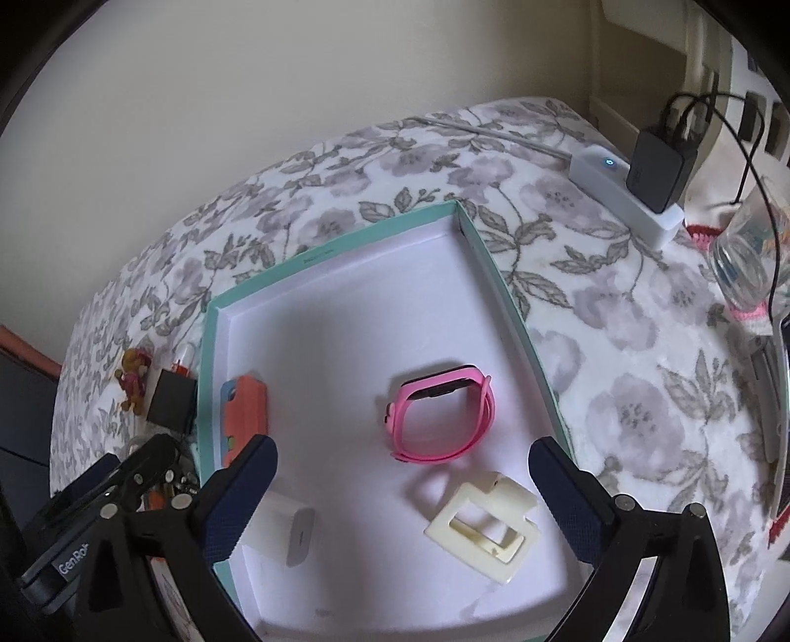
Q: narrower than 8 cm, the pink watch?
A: yep
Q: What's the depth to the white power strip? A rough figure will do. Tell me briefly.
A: Estimated at 19 cm.
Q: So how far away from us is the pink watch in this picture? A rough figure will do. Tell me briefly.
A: Approximately 16 cm.
